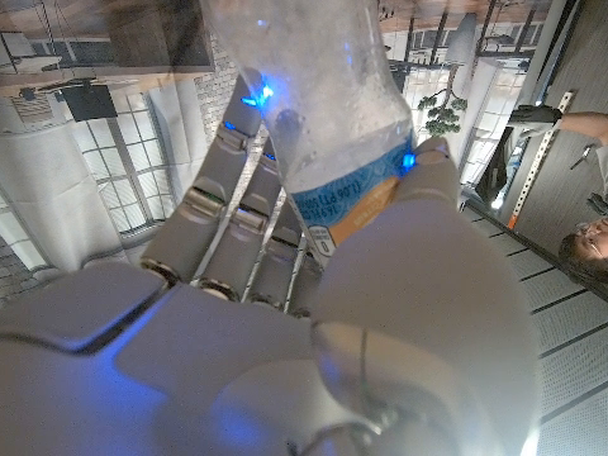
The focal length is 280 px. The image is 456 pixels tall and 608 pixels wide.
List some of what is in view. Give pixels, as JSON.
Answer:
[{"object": "clear bottle", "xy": [319, 114]}]

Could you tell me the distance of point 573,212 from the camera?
5.370 ft

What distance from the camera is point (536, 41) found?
0.808 metres

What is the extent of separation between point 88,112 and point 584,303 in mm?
2370

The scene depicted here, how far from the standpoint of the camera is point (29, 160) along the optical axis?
567mm

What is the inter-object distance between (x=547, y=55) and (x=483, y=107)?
124.4 cm

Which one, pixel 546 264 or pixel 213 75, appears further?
pixel 546 264

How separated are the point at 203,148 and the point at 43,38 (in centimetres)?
29.6

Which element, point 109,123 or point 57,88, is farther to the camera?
point 109,123

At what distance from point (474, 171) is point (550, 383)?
1065 mm

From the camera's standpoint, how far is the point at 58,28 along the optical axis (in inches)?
19.81

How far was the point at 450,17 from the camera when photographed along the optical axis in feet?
2.377

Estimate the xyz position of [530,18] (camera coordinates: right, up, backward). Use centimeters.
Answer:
(63.9, 54.5, -78.2)

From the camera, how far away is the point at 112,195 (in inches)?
26.37

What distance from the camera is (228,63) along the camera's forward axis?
0.614 metres

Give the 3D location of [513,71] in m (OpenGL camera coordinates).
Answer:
(0.645, 0.443, -0.849)

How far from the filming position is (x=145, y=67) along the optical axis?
22.47 inches

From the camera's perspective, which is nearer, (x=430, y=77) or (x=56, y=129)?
(x=56, y=129)
